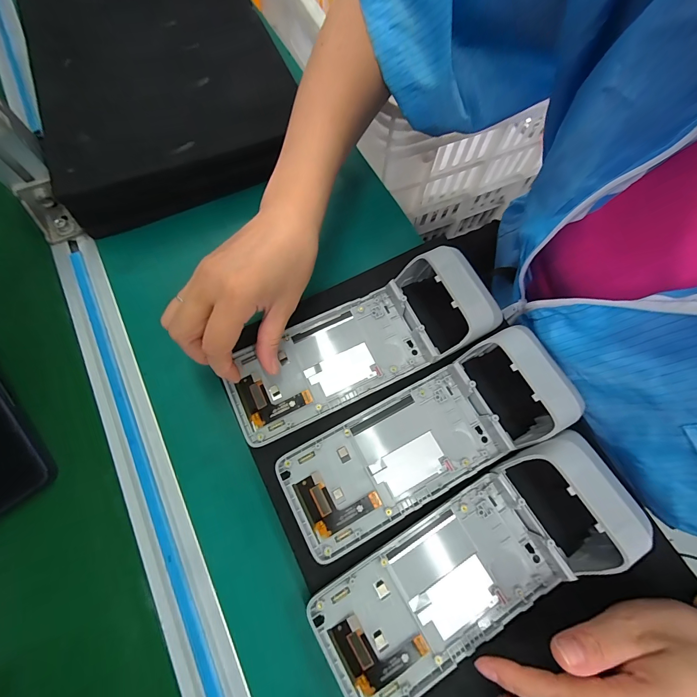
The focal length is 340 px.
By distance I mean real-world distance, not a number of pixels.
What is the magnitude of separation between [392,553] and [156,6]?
24.08 inches

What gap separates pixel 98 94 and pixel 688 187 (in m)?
0.488

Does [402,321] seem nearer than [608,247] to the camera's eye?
No

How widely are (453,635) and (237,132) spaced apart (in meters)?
0.450

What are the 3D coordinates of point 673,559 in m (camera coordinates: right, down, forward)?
(0.246, 0.160, 0.255)

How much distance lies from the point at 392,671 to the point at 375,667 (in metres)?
0.011

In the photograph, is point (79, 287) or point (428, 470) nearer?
point (428, 470)

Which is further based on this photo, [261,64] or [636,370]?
[261,64]

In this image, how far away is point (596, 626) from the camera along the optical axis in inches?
7.85

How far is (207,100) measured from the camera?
0.342 meters

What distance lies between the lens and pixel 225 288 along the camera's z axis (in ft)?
0.719

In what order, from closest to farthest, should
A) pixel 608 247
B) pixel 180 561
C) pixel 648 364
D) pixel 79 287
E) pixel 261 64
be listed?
pixel 648 364 < pixel 608 247 < pixel 180 561 < pixel 79 287 < pixel 261 64

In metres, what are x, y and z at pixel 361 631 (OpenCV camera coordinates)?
(0.009, 0.190, 0.226)

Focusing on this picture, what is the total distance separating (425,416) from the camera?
276mm

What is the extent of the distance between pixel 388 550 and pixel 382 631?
4.9 centimetres

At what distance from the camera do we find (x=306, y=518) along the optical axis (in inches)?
9.92

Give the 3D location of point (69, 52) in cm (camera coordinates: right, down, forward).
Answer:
(-29.0, -30.8, 35.1)

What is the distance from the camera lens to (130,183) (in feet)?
1.024

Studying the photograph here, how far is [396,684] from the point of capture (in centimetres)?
21.9

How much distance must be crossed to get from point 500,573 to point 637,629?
2.93 inches

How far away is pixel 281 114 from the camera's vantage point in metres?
0.332

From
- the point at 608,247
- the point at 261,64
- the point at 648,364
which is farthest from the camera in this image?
the point at 261,64

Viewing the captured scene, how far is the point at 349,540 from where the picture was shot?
24.6 cm
